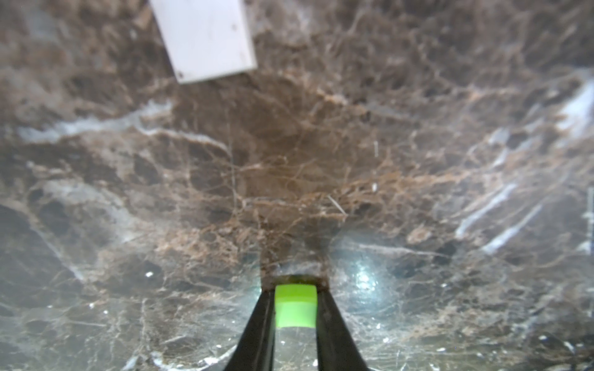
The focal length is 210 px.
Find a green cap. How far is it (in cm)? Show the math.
Position in the image: (295, 298)
Endpoints: (274, 305), (316, 306)
Size in pixels = sqrt((316 - 274)**2 + (306 - 305)**2) = 42 px
Real size ~ 1.7 cm
Depth = focal length * real size / size in pixels = 210 * 1.7 / 42 = 8.5 cm
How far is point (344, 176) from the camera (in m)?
0.067
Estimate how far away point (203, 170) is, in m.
0.066
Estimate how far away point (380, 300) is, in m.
0.096
